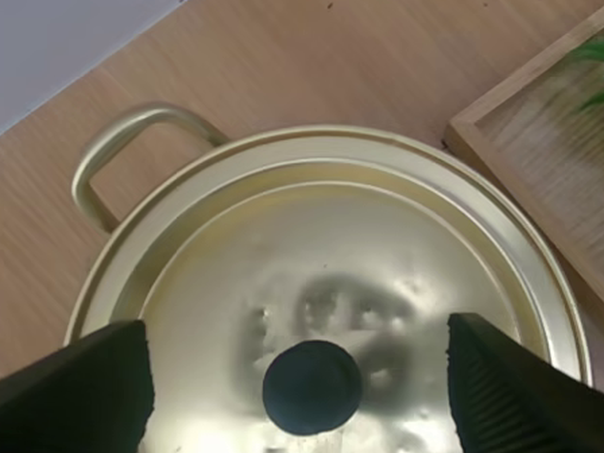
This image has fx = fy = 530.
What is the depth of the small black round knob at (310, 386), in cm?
14.0
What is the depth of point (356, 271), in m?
0.176
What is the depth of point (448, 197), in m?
0.180
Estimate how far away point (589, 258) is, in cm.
23.4
